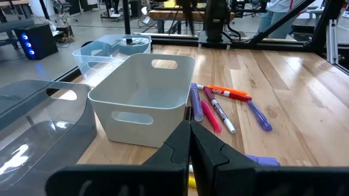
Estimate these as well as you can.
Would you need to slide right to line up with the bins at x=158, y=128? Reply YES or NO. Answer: NO
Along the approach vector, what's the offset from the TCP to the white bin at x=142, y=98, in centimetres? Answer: 29.1 centimetres
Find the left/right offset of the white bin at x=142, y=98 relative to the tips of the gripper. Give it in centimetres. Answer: 9.0 centimetres left
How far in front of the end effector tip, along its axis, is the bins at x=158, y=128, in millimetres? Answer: 126 millimetres
